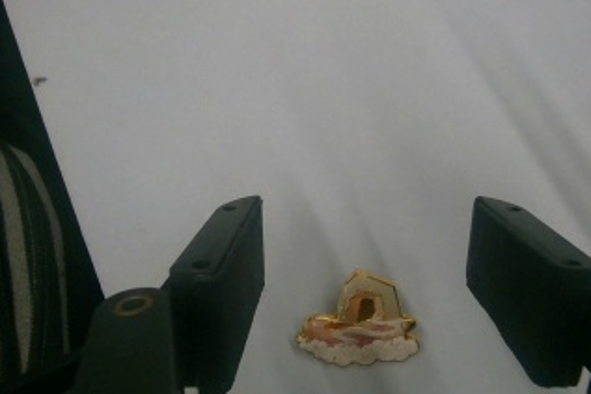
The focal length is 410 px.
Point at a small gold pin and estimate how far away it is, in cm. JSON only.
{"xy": [358, 331], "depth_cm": 13.0}
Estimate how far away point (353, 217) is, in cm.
14.3
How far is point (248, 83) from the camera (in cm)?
15.7
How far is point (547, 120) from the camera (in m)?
0.153
